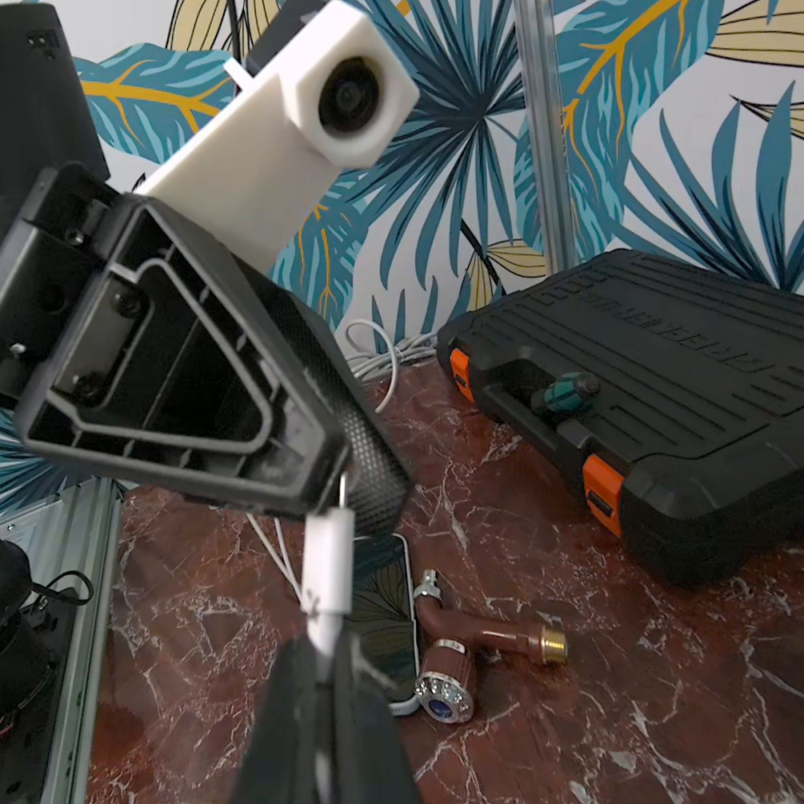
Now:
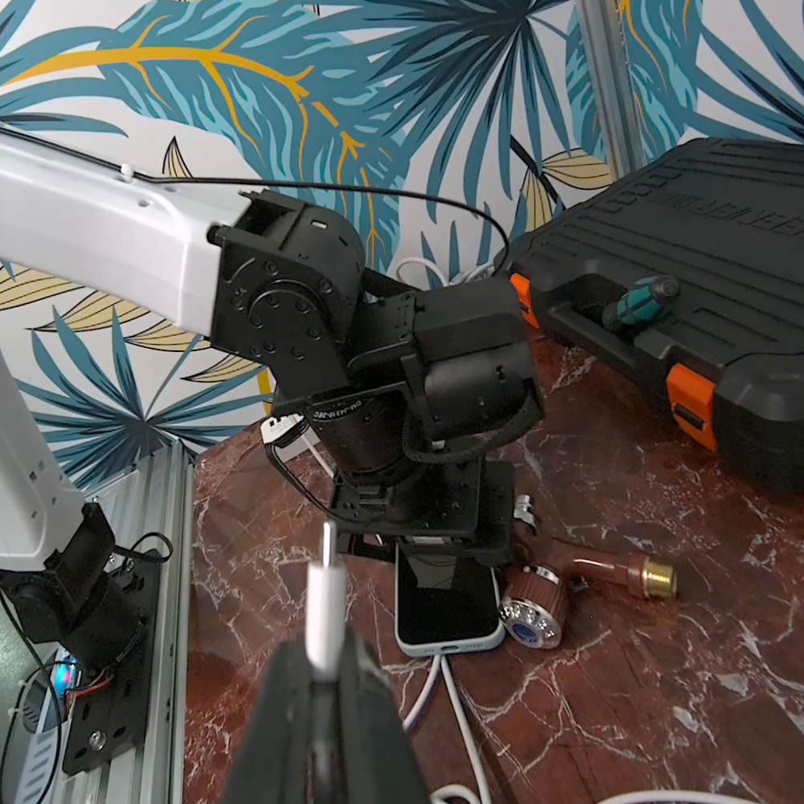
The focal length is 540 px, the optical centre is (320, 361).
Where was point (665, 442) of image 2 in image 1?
[578, 524]
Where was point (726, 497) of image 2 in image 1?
[627, 581]
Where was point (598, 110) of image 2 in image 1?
[539, 208]
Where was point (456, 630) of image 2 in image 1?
hidden
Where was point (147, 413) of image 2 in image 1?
hidden
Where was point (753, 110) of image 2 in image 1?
[668, 233]
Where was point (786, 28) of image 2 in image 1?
[698, 169]
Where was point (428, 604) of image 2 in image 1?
hidden
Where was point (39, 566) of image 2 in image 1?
moved
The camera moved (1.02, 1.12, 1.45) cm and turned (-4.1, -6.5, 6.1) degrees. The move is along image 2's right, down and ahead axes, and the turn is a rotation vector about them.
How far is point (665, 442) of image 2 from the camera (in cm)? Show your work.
Same point in image 1: (578, 524)
Lens distortion: small, but non-square pixels can throw off triangulation
Estimated depth ≈ 42.0 cm
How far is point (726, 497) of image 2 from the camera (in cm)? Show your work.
Same point in image 1: (627, 581)
Lens distortion: small, but non-square pixels can throw off triangulation
Estimated depth ≈ 36.4 cm
